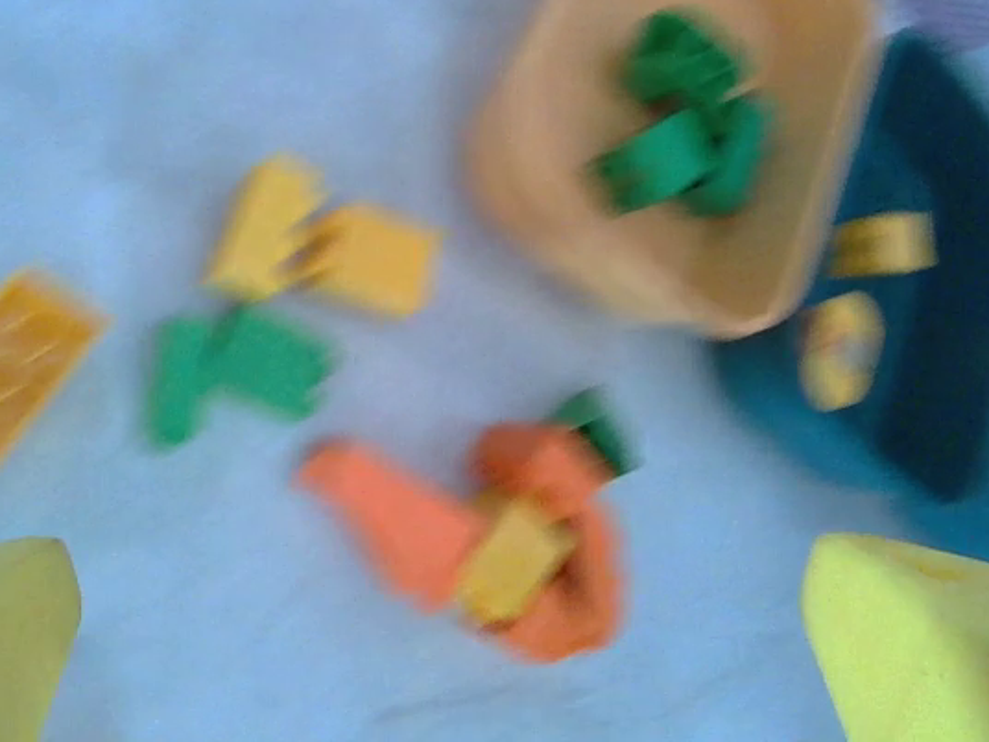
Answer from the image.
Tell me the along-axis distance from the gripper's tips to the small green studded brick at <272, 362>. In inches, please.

6.2

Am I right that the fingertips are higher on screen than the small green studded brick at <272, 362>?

no

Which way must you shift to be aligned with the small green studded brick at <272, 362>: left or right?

left

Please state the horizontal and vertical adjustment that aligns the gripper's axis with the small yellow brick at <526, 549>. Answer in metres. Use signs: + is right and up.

[+0.036, -0.138]

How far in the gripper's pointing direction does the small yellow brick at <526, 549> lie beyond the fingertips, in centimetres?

14.2

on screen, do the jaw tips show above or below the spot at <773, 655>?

above

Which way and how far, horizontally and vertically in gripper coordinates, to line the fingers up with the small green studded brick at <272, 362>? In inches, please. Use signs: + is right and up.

[-2.3, -2.5]

